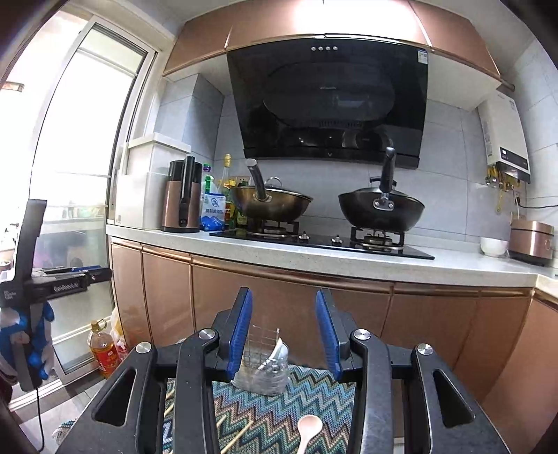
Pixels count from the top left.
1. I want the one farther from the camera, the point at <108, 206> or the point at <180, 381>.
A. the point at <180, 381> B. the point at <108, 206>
B.
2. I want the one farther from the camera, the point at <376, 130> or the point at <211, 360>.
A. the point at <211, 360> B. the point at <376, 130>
B.
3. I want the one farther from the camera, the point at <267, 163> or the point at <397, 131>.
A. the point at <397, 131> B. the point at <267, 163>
B.
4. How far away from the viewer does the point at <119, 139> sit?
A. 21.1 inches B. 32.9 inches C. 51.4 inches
B.
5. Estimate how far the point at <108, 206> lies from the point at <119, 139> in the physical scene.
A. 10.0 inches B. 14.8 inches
B.
